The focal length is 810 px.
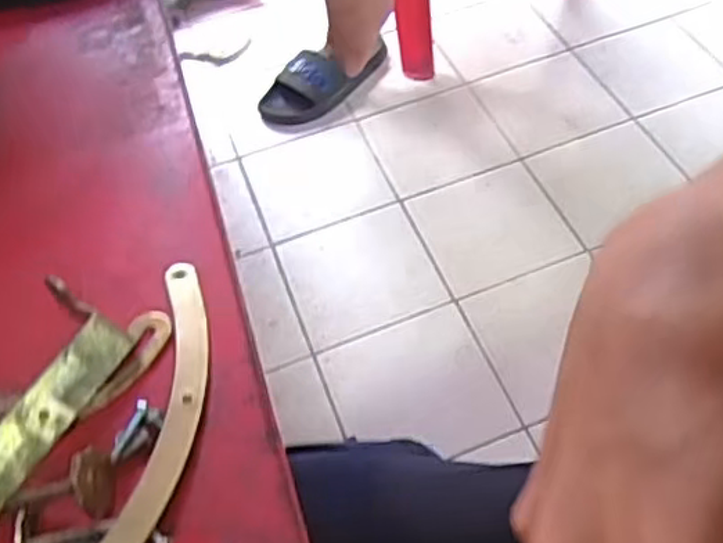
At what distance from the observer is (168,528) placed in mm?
438

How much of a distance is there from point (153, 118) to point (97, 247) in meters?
0.134

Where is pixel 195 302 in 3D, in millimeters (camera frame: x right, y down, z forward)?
(-104, 19, 525)

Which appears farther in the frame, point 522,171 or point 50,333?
point 522,171

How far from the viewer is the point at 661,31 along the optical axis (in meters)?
1.454

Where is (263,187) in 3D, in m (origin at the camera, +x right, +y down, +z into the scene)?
(-0.151, -0.132, 1.273)

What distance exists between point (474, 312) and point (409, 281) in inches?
3.99

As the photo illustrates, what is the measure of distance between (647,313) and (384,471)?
316mm

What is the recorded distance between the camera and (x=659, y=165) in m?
1.235

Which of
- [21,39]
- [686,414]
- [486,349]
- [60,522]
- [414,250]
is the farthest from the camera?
[414,250]

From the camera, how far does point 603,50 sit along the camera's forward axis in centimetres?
140.9

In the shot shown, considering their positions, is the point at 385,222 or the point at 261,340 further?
the point at 385,222

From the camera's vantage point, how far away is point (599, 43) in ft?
4.649

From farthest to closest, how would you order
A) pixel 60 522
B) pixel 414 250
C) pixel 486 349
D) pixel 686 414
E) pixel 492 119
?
pixel 492 119, pixel 414 250, pixel 486 349, pixel 60 522, pixel 686 414

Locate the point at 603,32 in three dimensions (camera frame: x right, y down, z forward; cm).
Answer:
(44.2, -43.7, 143.3)

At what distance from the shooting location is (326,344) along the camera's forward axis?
1.090 meters

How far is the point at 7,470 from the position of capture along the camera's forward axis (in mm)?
458

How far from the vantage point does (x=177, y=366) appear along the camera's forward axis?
0.493 meters

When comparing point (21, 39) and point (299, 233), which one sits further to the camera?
point (299, 233)

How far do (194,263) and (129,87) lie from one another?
0.219 meters

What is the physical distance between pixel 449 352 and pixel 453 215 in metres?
0.234

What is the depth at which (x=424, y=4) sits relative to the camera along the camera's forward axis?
138.2 cm

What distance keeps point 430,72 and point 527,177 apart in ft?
1.116
